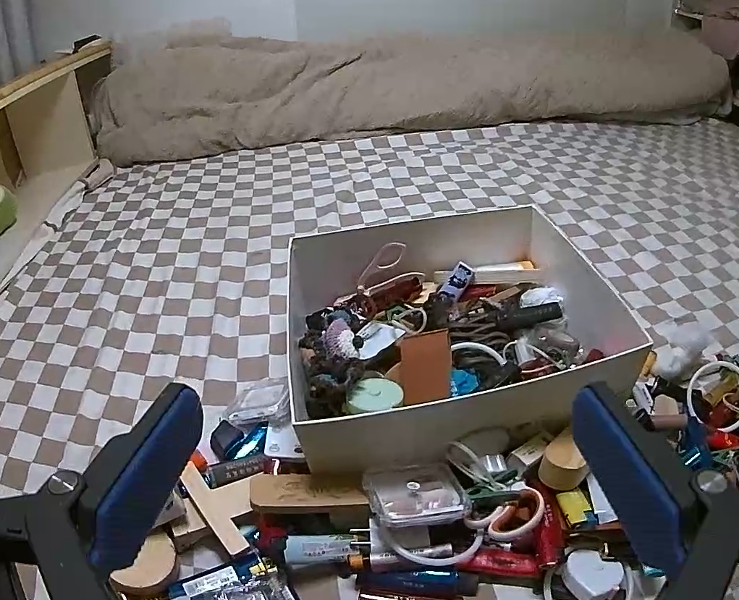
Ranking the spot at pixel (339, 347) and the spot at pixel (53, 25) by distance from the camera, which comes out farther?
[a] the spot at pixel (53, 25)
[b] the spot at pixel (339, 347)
[a] the spot at pixel (53, 25)
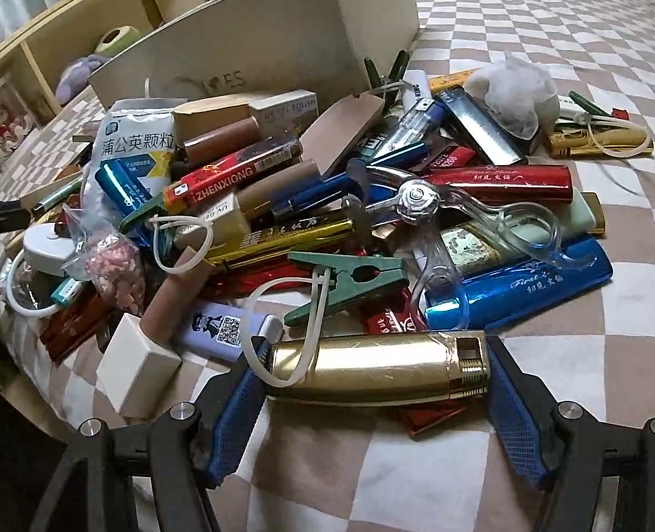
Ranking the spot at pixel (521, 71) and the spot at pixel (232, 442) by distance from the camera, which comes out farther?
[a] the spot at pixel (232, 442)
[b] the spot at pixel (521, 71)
[b] the spot at pixel (521, 71)
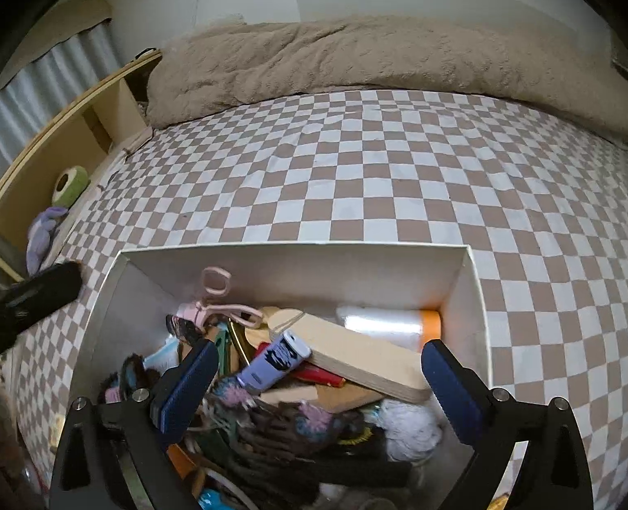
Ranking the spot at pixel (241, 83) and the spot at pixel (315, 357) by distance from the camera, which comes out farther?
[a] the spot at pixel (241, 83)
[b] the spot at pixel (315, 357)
[a] the spot at pixel (241, 83)
